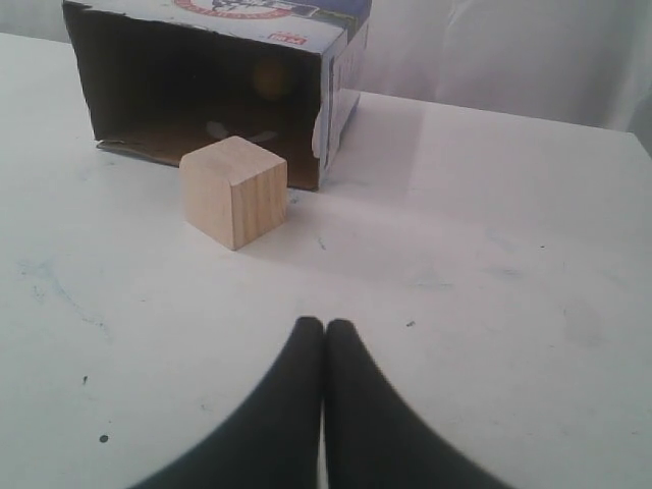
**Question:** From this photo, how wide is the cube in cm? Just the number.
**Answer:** 8.4

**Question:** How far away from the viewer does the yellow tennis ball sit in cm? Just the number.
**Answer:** 62.6

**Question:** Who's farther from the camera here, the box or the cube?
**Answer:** box

